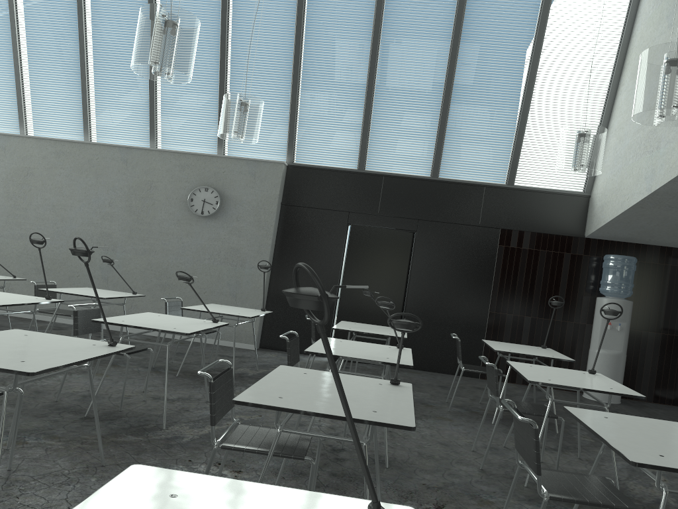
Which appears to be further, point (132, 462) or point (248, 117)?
point (248, 117)

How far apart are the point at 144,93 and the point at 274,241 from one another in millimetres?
2745

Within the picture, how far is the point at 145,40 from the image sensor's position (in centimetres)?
347

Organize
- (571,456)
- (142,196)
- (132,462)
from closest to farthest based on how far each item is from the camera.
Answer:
(132,462) → (571,456) → (142,196)

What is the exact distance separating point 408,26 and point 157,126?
12.1 ft

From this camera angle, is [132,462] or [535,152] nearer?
[132,462]

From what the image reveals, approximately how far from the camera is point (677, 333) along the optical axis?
7401mm

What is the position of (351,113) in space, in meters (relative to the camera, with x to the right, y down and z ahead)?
(0.16, -1.87, 7.79)

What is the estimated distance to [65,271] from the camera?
811 centimetres

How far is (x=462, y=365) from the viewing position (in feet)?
18.5

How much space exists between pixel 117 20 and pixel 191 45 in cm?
515

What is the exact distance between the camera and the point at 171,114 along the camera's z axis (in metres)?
8.15

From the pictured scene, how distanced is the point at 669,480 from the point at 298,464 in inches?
106

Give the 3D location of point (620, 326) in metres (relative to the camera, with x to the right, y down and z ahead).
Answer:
(3.36, 0.86, 7.02)

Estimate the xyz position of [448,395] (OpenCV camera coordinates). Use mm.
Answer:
(1103, 1423, 5912)

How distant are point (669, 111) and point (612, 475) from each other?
2.51m

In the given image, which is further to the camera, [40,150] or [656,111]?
[40,150]

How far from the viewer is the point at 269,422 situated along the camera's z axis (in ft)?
14.4

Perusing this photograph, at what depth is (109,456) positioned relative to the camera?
130 inches

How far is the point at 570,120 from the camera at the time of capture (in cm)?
742

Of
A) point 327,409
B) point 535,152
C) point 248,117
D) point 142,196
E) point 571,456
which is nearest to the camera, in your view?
point 327,409

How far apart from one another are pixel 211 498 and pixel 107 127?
796cm

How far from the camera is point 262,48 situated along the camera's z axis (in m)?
7.74
